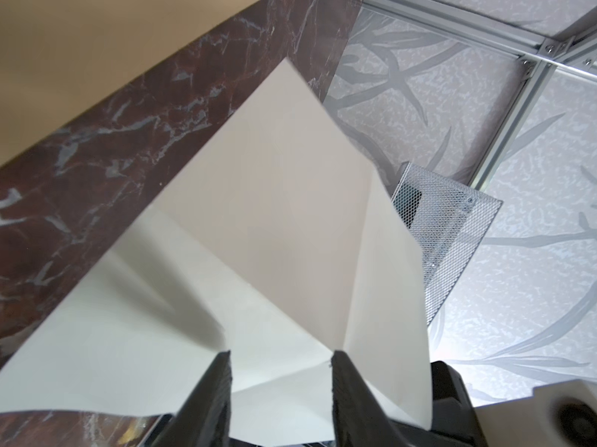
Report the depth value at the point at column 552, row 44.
498 mm
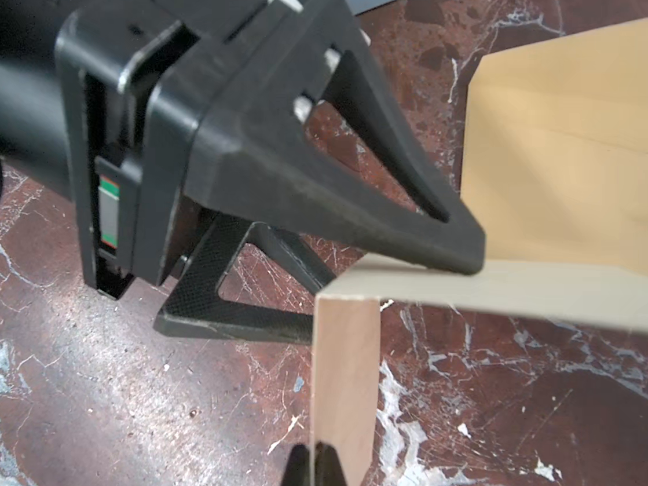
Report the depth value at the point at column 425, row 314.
235 mm
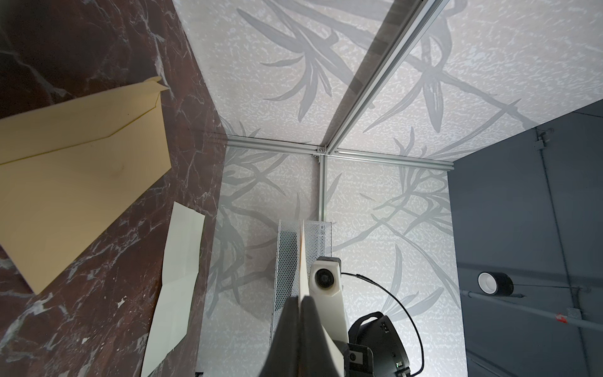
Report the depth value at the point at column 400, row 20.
371 mm
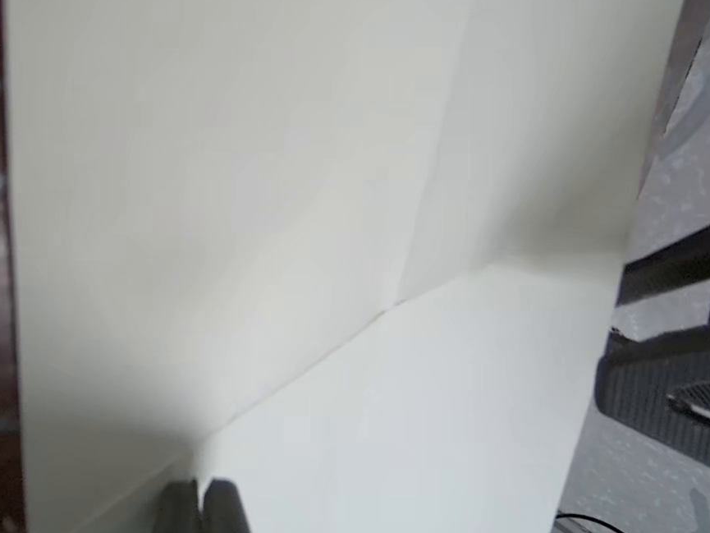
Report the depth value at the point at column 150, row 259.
66 mm
